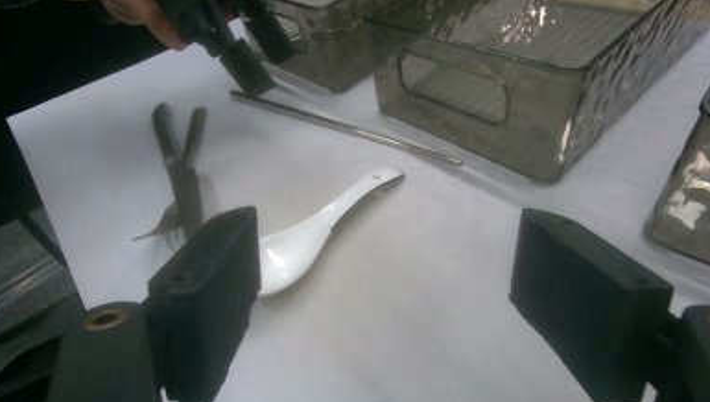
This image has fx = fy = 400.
### Does the spot at pixel (11, 233) lie farther from the camera than the chopstick at (345, 128)?
Yes

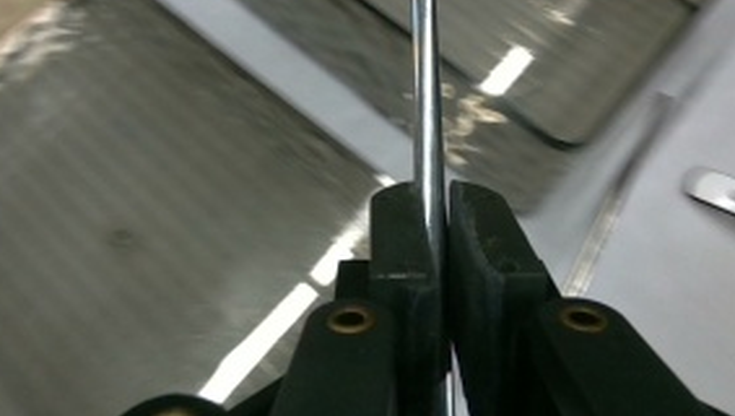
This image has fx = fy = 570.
### Does the spot at pixel (403, 248) lie farther from the camera than the spot at pixel (123, 354)?
No

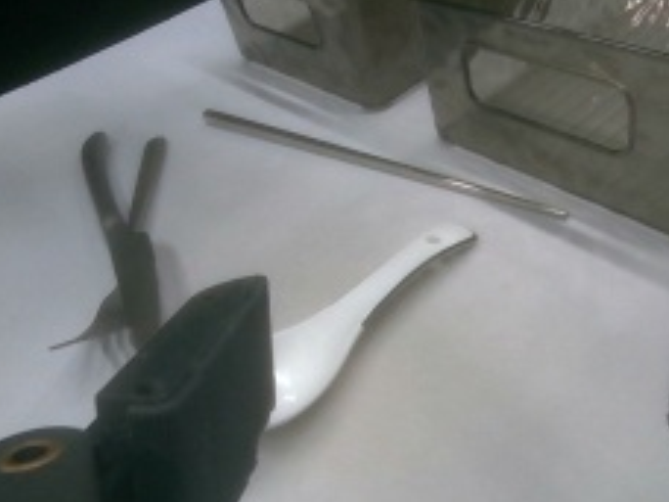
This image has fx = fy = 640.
### Does the spot at pixel (274, 113) lie farther from the camera than the spot at pixel (406, 297)?
Yes

